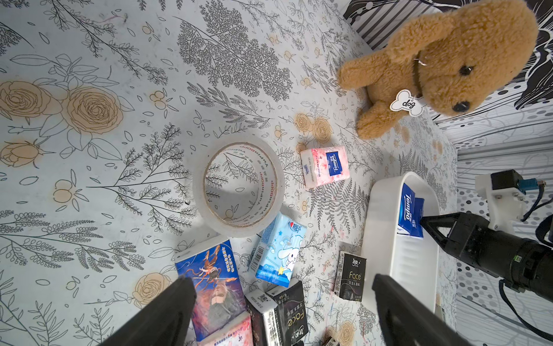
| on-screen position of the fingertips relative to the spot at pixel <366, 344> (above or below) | above |
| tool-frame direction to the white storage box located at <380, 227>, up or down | down |
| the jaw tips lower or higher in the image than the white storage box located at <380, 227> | lower |
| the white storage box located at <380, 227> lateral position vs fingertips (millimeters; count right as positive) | 169 |
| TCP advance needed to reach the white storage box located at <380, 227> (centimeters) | 19.1 |
